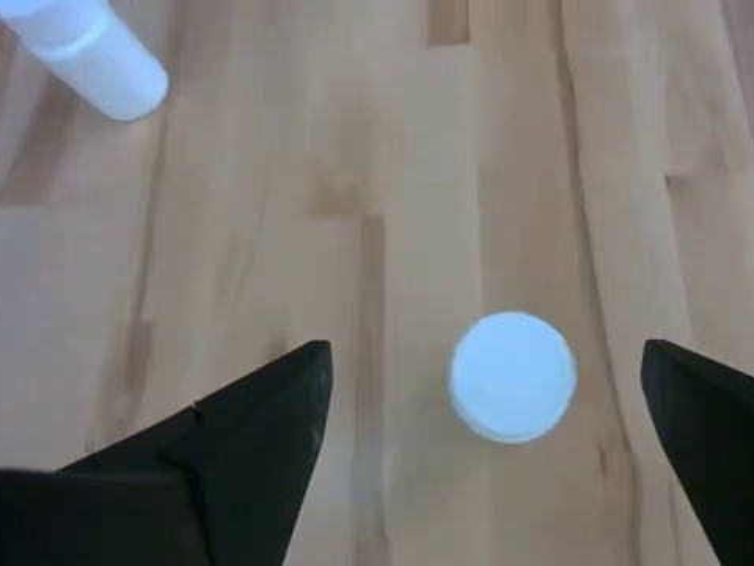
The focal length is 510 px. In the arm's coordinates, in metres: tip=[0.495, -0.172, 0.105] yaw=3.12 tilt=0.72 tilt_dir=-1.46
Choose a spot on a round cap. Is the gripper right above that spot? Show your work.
Round cap: at (511, 362)
Spot straight below the gripper: (503, 392)
Offset right in the picture ≈ 0.003 m
Offset up in the picture ≈ 0.009 m
Picture right, in the arm's axes = (cos(yaw), sin(yaw)) = (cos(3.12), sin(3.12)) = (-1.000, 0.022)
Picture up, in the arm's axes = (-sin(yaw), cos(yaw)) = (-0.022, -1.000)
Move = offset right · picture right + offset up · picture up = 0.003 · (-1.000, 0.022) + 0.009 · (-0.022, -1.000) = (-0.003, -0.009) m
New position = tip + move = (0.495, -0.172) + (-0.003, -0.009) = (0.492, -0.181) m
Distance to move = √((-0.003)² + (-0.009)²) = 0.009 m
Lined up (within 0.02 m)? 0.009 < 0.02, so yes
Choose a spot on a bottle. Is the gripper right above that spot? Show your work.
Bottle: at (71, 32)
Spot straight below the gripper: (503, 392)
Offset right in the picture ≈ -0.182 m
Offset up in the picture ≈ 0.156 m
Picture right, in the arm's axes = (cos(yaw), sin(yaw)) = (cos(3.12), sin(3.12)) = (-1.000, 0.022)
Picture up, in the arm's axes = (-sin(yaw), cos(yaw)) = (-0.022, -1.000)
Move = offset right · picture right + offset up · picture up = -0.182 · (-1.000, 0.022) + 0.156 · (-0.022, -1.000) = (0.179, -0.160) m
New position = tip + move = (0.495, -0.172) + (0.179, -0.160) = (0.674, -0.332) m
Distance to move = √(0.179² + (-0.160)²) = 0.240 m
Lined up (within 0.02 m)? 0.240 ≥ 0.02, so no
